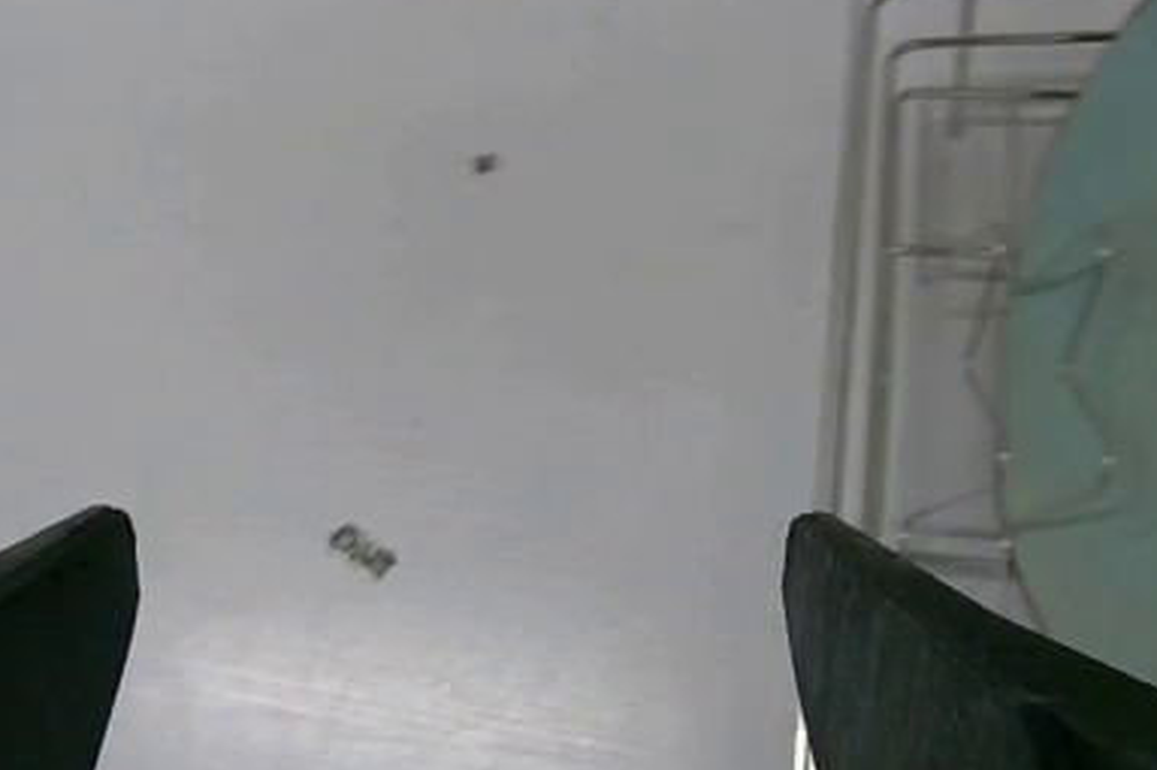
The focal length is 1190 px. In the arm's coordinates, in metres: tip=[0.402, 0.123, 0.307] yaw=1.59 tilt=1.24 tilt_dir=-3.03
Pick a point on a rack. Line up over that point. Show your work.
Rack: at (913, 64)
Going straight down, the gripper lands at: (719, 719)
Error right in the picture ≈ 0.092 m
Error up in the picture ≈ 0.242 m
Picture right, in the arm's axes = (cos(yaw), sin(yaw)) = (cos(1.59), sin(1.59)) = (-0.019, 1.000)
Picture up, in the arm's axes = (-sin(yaw), cos(yaw)) = (-1.000, -0.019)
Move = error right * picture right + error up * picture up = 0.092 * (-0.019, 1.000) + 0.242 * (-1.000, -0.019) = (-0.244, 0.087) m
New position = tip + move = (0.402, 0.123) + (-0.244, 0.087) = (0.158, 0.210) m
Length of the move = sqrt((-0.244)^2 + 0.087^2) = 0.259 m
Lined up to begin with (within 0.02 m)? 0.259 >= 0.02, so no
